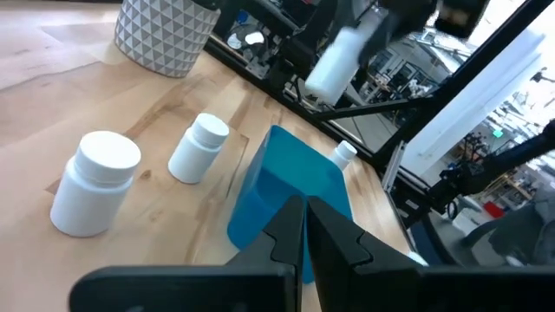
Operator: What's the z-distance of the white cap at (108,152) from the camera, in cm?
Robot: 18.4
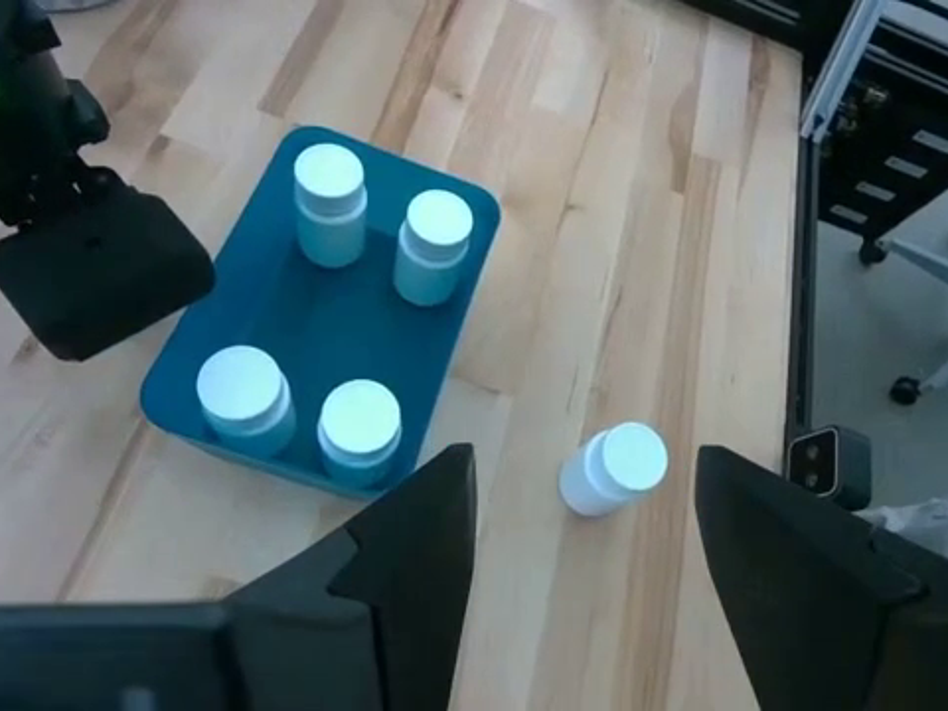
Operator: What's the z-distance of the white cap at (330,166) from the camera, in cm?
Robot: 34.1
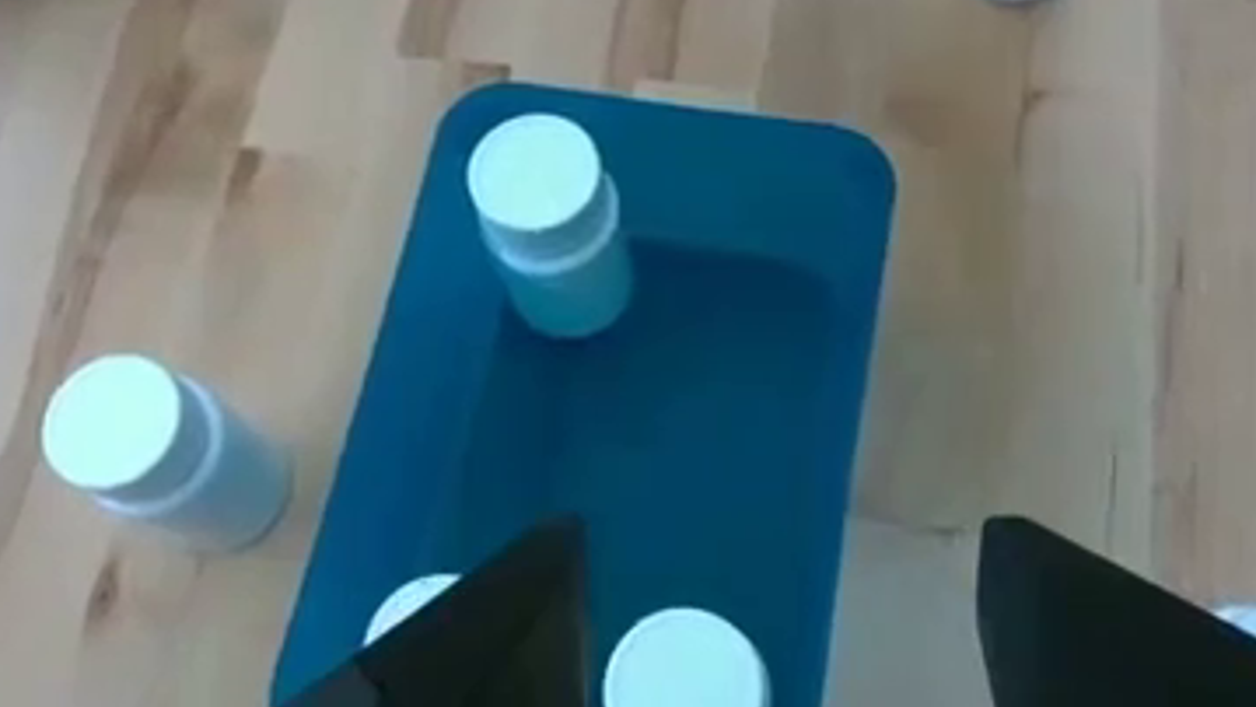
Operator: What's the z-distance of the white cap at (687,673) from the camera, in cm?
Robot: 25.1
